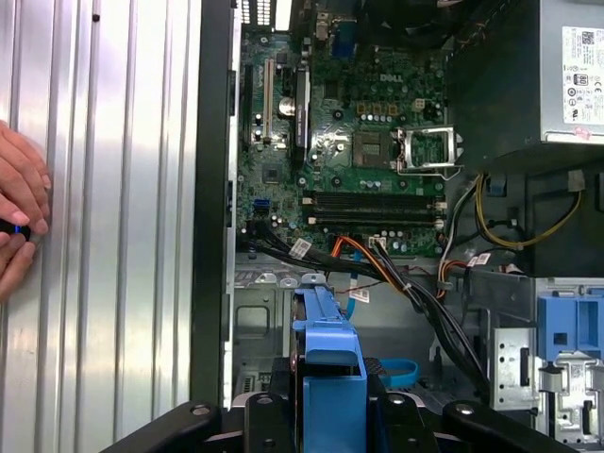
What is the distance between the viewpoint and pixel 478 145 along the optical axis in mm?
374

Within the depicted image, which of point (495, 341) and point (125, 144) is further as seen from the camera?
point (125, 144)

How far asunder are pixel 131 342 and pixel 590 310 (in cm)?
42.6

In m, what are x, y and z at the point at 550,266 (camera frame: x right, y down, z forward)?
(0.268, 0.038, 0.396)

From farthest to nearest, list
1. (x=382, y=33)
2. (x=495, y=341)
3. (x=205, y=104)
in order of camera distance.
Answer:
(x=382, y=33)
(x=495, y=341)
(x=205, y=104)

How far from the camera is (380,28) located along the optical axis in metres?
0.348

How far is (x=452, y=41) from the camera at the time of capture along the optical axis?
0.400 meters

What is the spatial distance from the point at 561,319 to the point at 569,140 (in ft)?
0.455

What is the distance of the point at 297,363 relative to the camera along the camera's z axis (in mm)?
133

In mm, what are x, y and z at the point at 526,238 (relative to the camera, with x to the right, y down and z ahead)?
(266, 9, 437)

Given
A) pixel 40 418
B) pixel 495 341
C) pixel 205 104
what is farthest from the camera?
pixel 40 418

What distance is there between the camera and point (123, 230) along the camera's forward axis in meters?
0.411

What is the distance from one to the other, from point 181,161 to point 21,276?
0.198 meters

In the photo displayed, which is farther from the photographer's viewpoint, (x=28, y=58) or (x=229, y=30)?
(x=28, y=58)

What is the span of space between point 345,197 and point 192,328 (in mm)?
228

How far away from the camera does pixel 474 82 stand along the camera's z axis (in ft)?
1.258

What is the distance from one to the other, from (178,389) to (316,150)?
0.303 metres

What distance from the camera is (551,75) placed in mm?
291

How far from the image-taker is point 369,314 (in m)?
0.432

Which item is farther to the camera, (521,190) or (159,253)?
(521,190)

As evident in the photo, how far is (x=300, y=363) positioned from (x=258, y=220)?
0.244m

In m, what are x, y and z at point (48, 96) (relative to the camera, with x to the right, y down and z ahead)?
(-0.277, -0.148, 0.408)

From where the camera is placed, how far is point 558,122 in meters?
0.290
